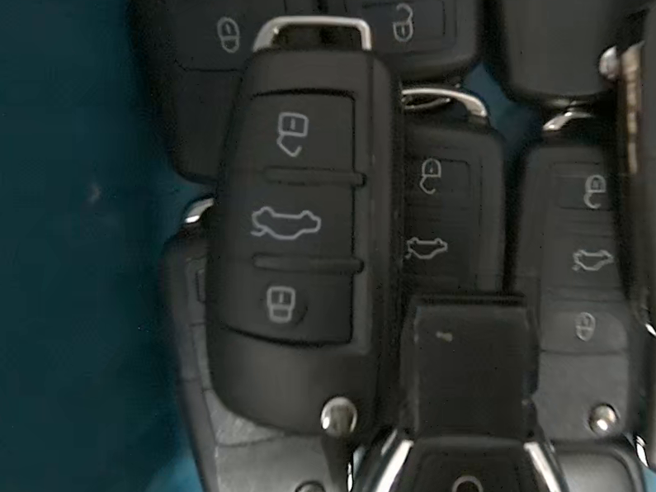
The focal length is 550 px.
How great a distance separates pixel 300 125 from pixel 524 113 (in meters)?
0.050

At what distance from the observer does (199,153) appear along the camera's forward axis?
4.74 inches

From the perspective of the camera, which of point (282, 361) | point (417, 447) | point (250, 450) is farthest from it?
point (250, 450)

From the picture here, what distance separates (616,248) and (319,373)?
2.58 inches

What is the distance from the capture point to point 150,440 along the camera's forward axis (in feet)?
0.424

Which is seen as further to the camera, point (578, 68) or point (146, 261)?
point (146, 261)

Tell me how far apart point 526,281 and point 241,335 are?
58 millimetres

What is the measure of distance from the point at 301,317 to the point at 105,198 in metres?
0.044

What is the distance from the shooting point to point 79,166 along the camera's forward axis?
0.112 metres

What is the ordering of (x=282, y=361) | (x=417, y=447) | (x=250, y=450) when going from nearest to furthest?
(x=417, y=447), (x=282, y=361), (x=250, y=450)

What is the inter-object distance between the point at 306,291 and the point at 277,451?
0.044 meters

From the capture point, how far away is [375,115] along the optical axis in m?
0.096

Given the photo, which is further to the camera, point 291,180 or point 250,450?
point 250,450

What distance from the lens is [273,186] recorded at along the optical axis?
99 millimetres

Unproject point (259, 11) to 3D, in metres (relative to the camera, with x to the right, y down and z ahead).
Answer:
(-0.012, -0.042, 0.114)

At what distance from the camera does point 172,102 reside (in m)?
0.119

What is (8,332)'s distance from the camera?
0.097 meters

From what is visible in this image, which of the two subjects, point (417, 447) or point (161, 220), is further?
point (161, 220)

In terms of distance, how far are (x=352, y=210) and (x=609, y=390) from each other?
70 millimetres

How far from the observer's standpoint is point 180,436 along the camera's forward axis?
139 millimetres

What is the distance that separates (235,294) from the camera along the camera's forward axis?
10.3cm

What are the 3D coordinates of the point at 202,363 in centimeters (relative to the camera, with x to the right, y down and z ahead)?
(-2.4, 2.3, 12.5)

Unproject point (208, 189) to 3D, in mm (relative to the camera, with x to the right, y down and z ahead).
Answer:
(-24, -11, 133)
